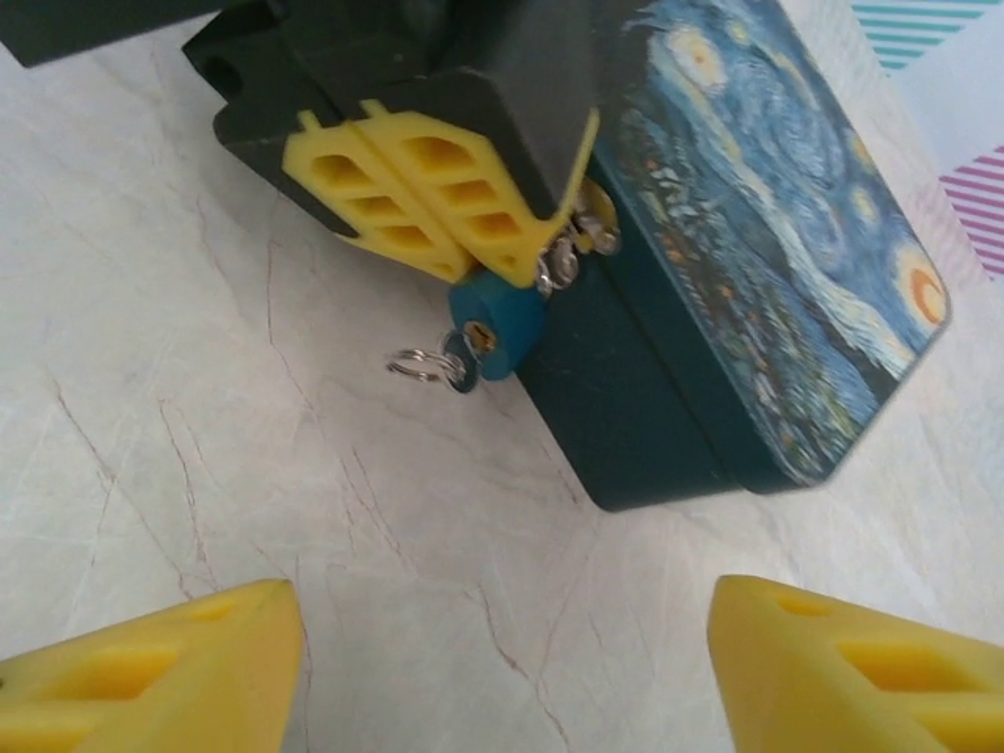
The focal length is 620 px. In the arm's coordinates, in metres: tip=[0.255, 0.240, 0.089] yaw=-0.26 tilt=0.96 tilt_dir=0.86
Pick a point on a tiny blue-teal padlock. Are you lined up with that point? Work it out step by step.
Tiny blue-teal padlock: at (494, 327)
Where the gripper would land, going straight down: (339, 614)
Gap right in the image: about 0.013 m
Gap up in the image: about 0.060 m
Image right, in the arm's axes = (cos(yaw), sin(yaw)) = (cos(-0.26), sin(-0.26)) = (0.966, -0.257)
Image up, in the arm's axes = (-sin(yaw), cos(yaw)) = (0.257, 0.966)
Move = gap right * image right + gap up * image up = 0.013 * (0.966, -0.257) + 0.060 * (0.257, 0.966) = (0.028, 0.055) m
New position = tip + move = (0.255, 0.240) + (0.028, 0.055) = (0.283, 0.295) m
Length of the move = sqrt(0.028^2 + 0.055^2) = 0.062 m
Lined up (within 0.02 m)? 0.062 >= 0.02, so no
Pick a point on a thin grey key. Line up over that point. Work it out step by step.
Thin grey key: at (432, 371)
Where the gripper would land, going straight down: (339, 614)
Gap right in the image: about 0.000 m
Gap up in the image: about 0.049 m
Image right, in the arm's axes = (cos(yaw), sin(yaw)) = (cos(-0.26), sin(-0.26)) = (0.966, -0.257)
Image up, in the arm's axes = (-sin(yaw), cos(yaw)) = (0.257, 0.966)
Move = gap right * image right + gap up * image up = 0.000 * (0.966, -0.257) + 0.049 * (0.257, 0.966) = (0.013, 0.047) m
New position = tip + move = (0.255, 0.240) + (0.013, 0.047) = (0.268, 0.287) m
Length of the move = sqrt(0.013^2 + 0.047^2) = 0.049 m
Lined up before moving (within 0.02 m)? 0.049 >= 0.02, so no
